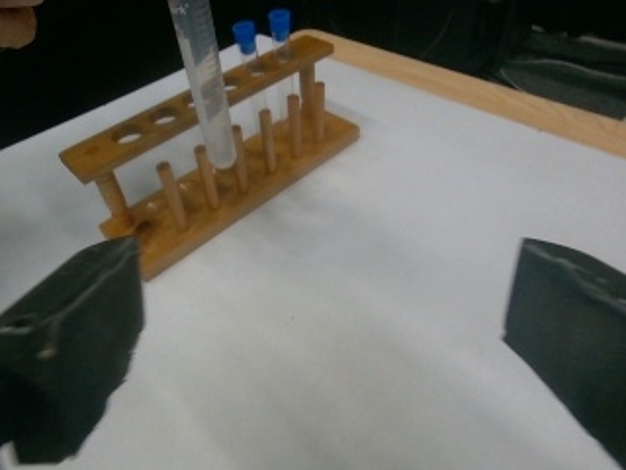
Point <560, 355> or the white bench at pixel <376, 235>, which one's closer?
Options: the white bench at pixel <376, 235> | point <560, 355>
point <560, 355>
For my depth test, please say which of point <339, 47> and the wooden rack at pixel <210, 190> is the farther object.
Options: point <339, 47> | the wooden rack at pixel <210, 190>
point <339, 47>
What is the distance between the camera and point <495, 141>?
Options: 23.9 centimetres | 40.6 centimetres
40.6 centimetres
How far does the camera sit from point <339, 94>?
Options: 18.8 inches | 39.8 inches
18.8 inches
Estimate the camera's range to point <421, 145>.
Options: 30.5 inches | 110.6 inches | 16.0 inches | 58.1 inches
16.0 inches
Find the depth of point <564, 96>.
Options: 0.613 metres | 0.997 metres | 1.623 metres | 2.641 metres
1.623 metres
